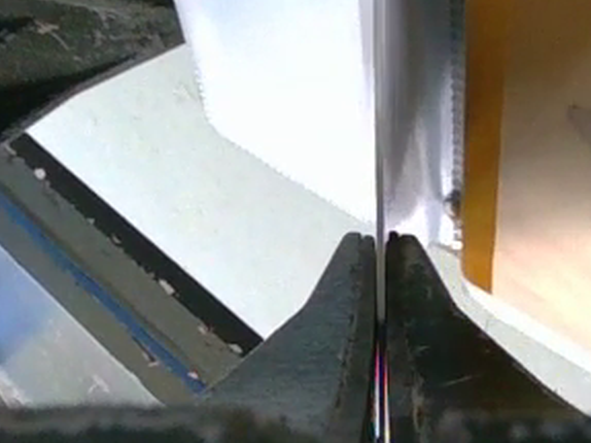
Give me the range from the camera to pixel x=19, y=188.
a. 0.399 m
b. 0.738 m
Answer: a. 0.399 m
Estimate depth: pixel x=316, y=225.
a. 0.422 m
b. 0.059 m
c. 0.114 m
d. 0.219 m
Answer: d. 0.219 m
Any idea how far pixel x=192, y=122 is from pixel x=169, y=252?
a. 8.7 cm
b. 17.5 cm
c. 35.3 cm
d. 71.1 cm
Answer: a. 8.7 cm
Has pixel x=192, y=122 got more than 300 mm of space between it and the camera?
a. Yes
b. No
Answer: b. No
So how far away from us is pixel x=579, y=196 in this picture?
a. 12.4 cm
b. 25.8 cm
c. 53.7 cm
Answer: a. 12.4 cm
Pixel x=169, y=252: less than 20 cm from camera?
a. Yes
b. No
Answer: b. No
